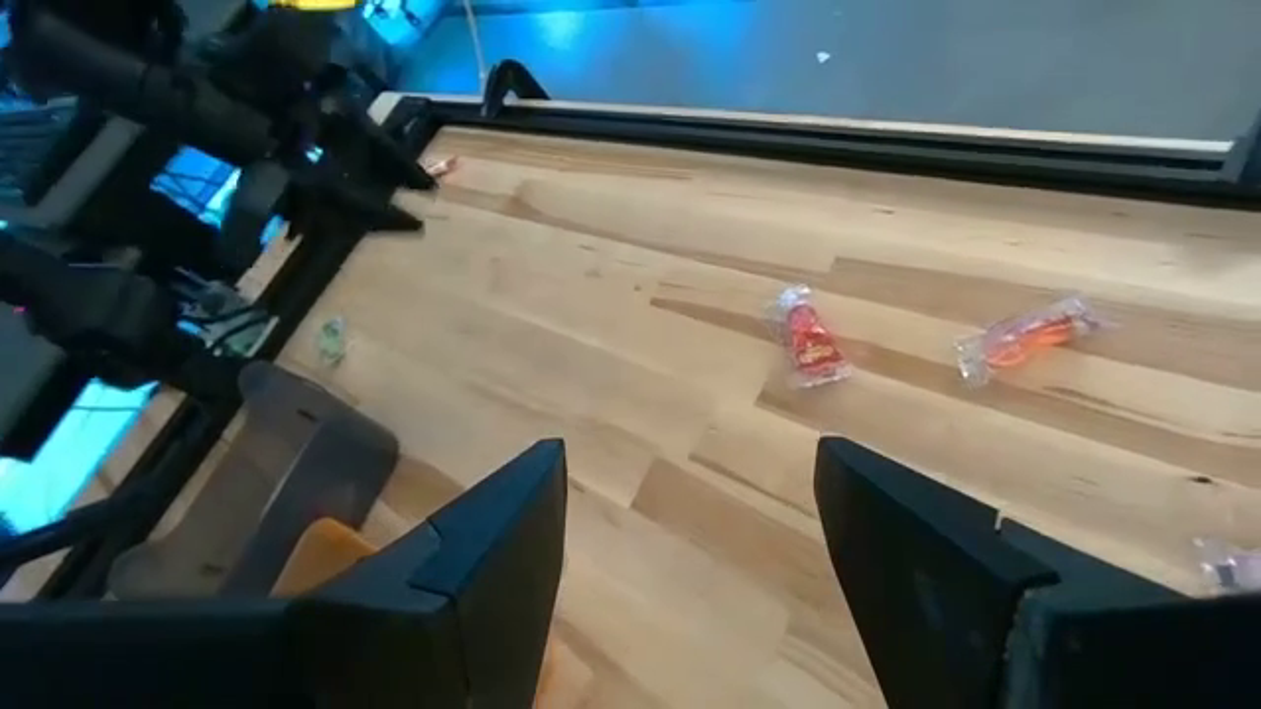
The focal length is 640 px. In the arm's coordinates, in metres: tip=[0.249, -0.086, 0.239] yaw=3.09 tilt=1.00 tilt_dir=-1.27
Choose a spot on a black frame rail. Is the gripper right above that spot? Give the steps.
Black frame rail: at (1167, 170)
Going straight down, the gripper lands at: (915, 646)
Error right in the picture ~ 0.176 m
Error up in the picture ~ 0.222 m
Picture right, in the arm's axes = (cos(yaw), sin(yaw)) = (cos(3.09), sin(3.09)) = (-0.999, 0.052)
Picture up, in the arm's axes = (-sin(yaw), cos(yaw)) = (-0.052, -0.999)
Move = error right * picture right + error up * picture up = 0.176 * (-0.999, 0.052) + 0.222 * (-0.052, -0.999) = (-0.187, -0.213) m
Goal = tip + move = (0.249, -0.086) + (-0.187, -0.213) = (0.062, -0.299) m
Distance to move = sqrt((-0.187)**2 + (-0.213)**2) = 0.283 m
Lined up (within 0.02 m)? 0.283 >= 0.02, so no
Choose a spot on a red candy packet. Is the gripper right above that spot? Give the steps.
Red candy packet: at (816, 357)
Going straight down, the gripper lands at: (915, 646)
Error right in the picture ~ -0.022 m
Error up in the picture ~ 0.161 m
Picture right, in the arm's axes = (cos(yaw), sin(yaw)) = (cos(3.09), sin(3.09)) = (-0.999, 0.052)
Picture up, in the arm's axes = (-sin(yaw), cos(yaw)) = (-0.052, -0.999)
Move = error right * picture right + error up * picture up = -0.022 * (-0.999, 0.052) + 0.161 * (-0.052, -0.999) = (0.014, -0.162) m
Goal = tip + move = (0.249, -0.086) + (0.014, -0.162) = (0.263, -0.248) m
Distance to move = sqrt(0.014**2 + (-0.162)**2) = 0.163 m
Lined up (within 0.02 m)? 0.163 >= 0.02, so no
